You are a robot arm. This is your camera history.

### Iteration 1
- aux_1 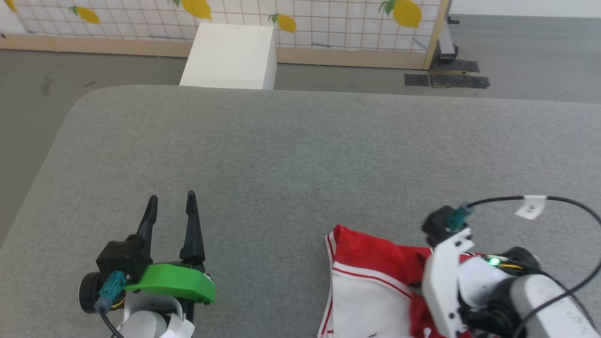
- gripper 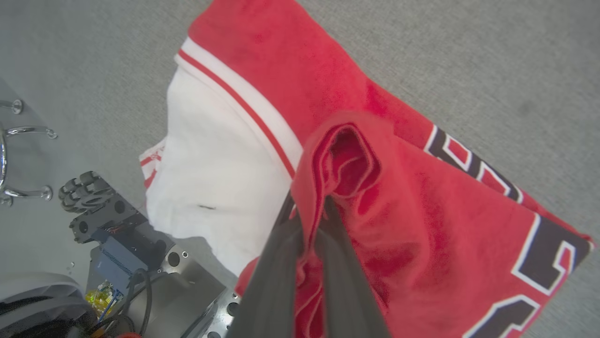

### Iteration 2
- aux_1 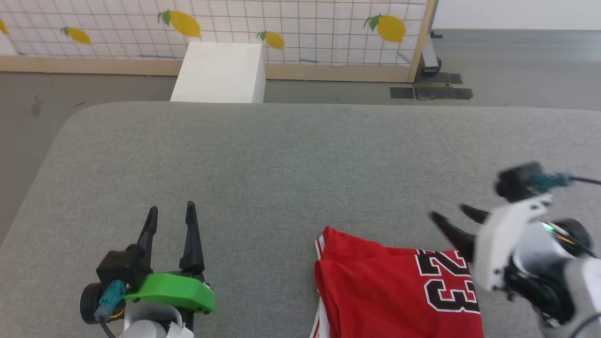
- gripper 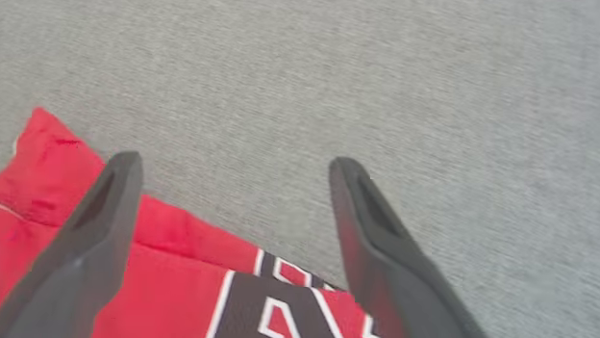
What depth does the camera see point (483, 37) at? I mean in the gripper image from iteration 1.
12.5 cm
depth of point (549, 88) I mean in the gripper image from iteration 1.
12.1 cm
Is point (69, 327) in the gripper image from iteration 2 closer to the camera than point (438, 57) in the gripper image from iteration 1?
yep
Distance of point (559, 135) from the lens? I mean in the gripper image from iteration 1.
12.1 cm
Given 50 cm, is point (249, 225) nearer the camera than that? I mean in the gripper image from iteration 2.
yep
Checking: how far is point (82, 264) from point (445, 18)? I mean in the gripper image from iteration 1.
82.3 cm
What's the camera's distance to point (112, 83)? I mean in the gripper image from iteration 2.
26.5 cm
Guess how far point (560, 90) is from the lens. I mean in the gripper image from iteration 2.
25.8 cm
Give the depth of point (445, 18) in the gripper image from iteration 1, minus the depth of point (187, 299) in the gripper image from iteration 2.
-7.2 cm
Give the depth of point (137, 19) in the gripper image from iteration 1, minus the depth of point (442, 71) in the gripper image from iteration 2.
-9.6 cm
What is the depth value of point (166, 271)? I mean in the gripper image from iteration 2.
20.6 cm
